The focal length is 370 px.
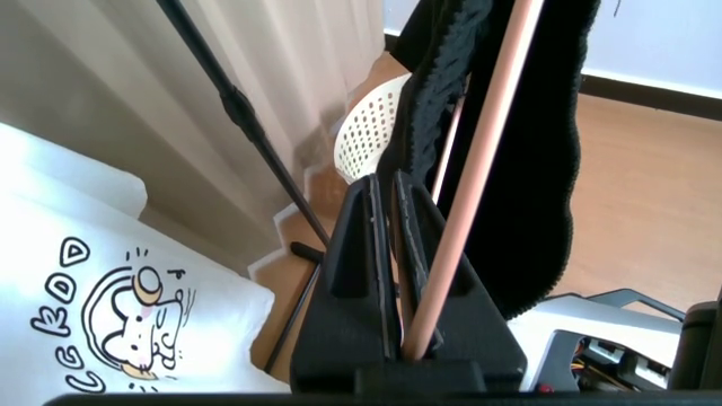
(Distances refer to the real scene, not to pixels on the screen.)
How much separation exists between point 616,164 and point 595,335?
73.0 cm

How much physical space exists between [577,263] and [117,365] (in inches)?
46.62

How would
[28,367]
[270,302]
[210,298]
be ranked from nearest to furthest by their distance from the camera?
[28,367]
[210,298]
[270,302]

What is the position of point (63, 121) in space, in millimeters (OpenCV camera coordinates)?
(-427, -120, 524)

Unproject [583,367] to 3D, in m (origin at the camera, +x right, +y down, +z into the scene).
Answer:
(0.542, 0.395, 0.884)

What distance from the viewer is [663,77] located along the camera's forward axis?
1.222m

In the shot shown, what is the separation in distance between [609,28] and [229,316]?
1393 mm

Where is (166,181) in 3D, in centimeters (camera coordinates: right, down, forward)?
(-39.4, -4.7, 74.6)

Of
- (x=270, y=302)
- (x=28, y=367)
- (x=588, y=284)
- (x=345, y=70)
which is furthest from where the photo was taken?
(x=345, y=70)

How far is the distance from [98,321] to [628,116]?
1.630m

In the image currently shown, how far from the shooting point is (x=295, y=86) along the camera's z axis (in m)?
1.070

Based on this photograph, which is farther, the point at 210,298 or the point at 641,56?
the point at 641,56

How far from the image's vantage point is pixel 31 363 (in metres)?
0.311

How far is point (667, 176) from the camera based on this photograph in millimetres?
1206

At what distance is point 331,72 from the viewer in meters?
1.260

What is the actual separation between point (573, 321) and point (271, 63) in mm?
941

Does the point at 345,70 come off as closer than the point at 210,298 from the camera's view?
No

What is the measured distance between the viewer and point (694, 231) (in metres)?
1.117

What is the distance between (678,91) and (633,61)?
18.4cm

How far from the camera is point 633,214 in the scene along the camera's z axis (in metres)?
1.170

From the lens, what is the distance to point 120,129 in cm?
59.6

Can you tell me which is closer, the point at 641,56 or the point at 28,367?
the point at 28,367

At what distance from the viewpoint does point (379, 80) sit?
1.609 meters
